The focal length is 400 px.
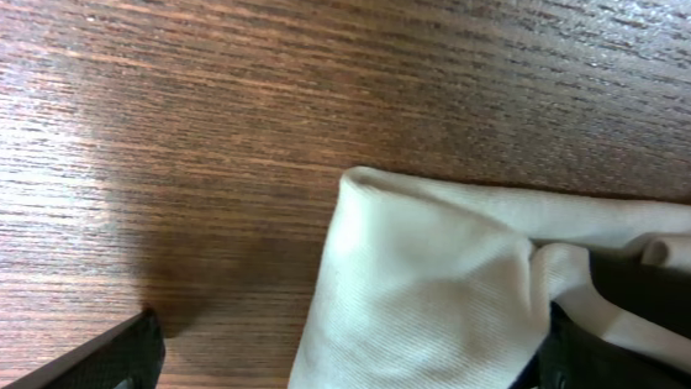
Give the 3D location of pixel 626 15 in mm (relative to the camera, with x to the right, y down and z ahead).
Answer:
(47, -30, 66)

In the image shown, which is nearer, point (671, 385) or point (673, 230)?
point (671, 385)

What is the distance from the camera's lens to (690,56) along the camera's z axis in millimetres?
73

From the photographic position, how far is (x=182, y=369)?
0.365 ft

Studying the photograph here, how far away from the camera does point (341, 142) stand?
0.243 ft

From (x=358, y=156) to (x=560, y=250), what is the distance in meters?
0.051

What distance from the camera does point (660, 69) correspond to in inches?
2.89

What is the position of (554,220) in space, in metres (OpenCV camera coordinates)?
(0.046, 0.006, 0.088)

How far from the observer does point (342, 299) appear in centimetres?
8.3

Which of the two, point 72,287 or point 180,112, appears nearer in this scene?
point 180,112

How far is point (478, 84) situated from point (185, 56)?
4.9 centimetres

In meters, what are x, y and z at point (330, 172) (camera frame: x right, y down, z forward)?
(-0.003, -0.004, 0.078)

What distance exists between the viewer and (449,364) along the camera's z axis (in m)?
0.079

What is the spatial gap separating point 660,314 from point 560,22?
0.232 feet

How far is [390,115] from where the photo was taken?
0.072m

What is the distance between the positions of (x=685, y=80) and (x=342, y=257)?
75 mm

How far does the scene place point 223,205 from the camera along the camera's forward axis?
0.079 meters

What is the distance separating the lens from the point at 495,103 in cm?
7.3

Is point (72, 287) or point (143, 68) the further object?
point (72, 287)

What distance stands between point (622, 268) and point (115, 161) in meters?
0.111

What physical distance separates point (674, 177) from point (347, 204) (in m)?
0.076
